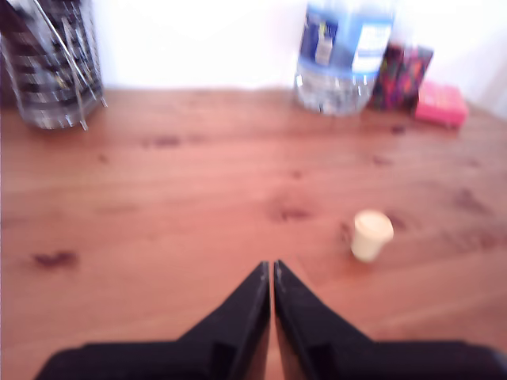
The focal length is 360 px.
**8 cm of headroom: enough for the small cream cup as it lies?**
Yes

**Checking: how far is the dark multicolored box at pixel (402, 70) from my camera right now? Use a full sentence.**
The z-distance from the camera to the dark multicolored box at pixel (402, 70) is 67.7 cm.

